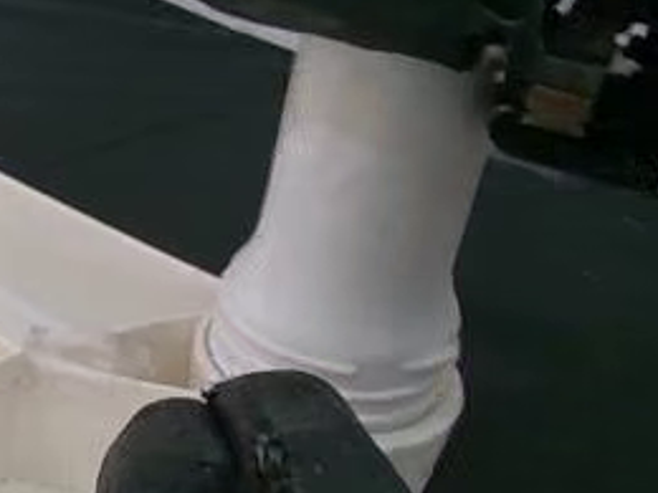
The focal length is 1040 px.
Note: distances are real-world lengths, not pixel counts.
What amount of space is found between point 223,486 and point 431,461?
0.133 meters

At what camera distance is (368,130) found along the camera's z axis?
6.46 inches

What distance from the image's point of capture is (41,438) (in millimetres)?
189

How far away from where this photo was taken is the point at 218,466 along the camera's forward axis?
0.257 feet

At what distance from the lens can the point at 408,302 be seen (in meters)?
0.185

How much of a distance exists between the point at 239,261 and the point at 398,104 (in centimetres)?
5.2

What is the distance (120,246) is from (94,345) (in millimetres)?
46

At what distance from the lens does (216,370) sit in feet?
0.632

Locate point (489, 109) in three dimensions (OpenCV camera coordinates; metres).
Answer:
(0.024, -0.020, 0.164)

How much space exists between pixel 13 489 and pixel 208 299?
5.6cm

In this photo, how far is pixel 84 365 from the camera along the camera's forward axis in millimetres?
187

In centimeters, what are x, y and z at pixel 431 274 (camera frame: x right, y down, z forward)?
(1.7, 0.5, 18.5)

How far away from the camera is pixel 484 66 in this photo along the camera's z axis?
15.6 centimetres

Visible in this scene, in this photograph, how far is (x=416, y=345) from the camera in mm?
191

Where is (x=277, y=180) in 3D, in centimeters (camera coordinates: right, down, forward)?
(-0.9, -1.2, 18.6)

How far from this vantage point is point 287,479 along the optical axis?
0.240ft
